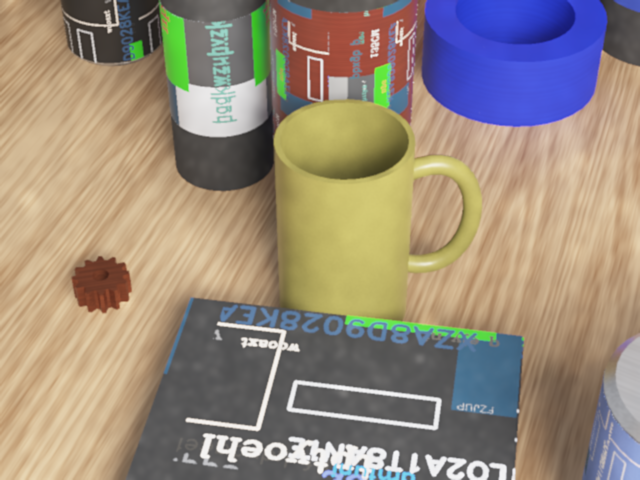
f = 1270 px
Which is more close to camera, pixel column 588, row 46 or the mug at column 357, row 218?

Looks like the mug at column 357, row 218.

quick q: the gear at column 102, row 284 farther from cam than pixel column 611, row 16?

no

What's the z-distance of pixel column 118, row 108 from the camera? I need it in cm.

It's about 81.0cm away.

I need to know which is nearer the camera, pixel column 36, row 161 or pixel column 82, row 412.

Pretty sure it's pixel column 82, row 412.

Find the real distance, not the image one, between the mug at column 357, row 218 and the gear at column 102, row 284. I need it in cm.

Roughly 15.6cm.

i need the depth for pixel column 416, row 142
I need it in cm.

Its depth is about 78.2cm.

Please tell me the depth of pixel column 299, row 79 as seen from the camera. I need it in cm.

About 64.5cm.

